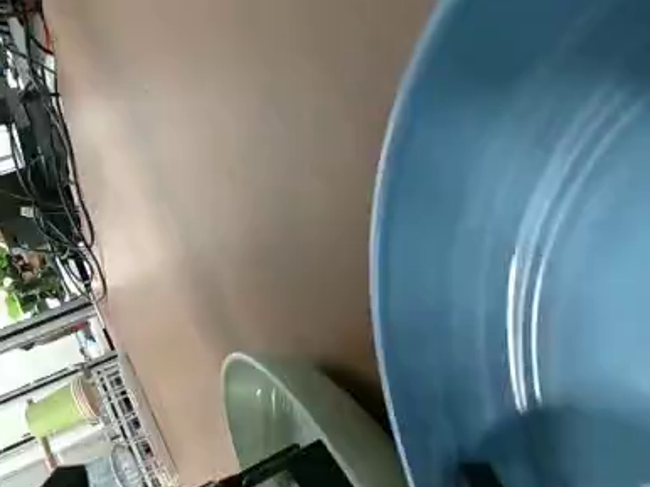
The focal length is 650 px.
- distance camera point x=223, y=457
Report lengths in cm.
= 56
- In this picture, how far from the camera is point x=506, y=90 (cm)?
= 10
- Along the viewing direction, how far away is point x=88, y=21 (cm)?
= 42
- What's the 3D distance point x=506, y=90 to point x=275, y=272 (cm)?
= 18
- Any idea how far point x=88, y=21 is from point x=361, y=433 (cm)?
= 35
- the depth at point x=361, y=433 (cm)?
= 19
